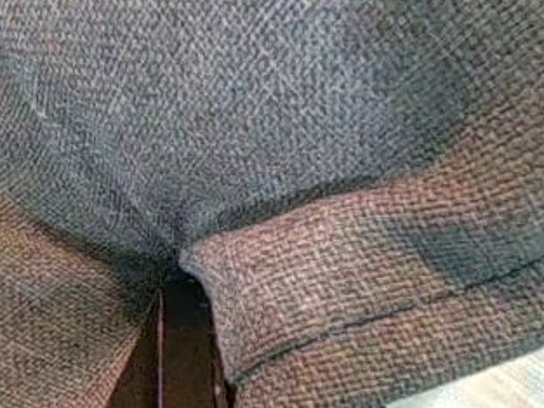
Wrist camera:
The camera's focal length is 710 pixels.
**Question:** Does the spot at pixel (49,276) appear deeper in the image than the spot at pixel (291,37)?
**Answer:** Yep

**Question:** From the camera, how far is the spot at pixel (437,355) in cm? A rough figure will do.
**Answer:** 7 centimeters

**Question:** What depth would a depth sensor at the camera report for the spot at pixel (457,263) in cm? A rough figure will do.
**Answer:** 7 centimeters

**Question:** Please tell me the depth of the spot at pixel (245,254) as seen from the camera. [cm] A rough figure will do.
**Answer:** 8 centimeters

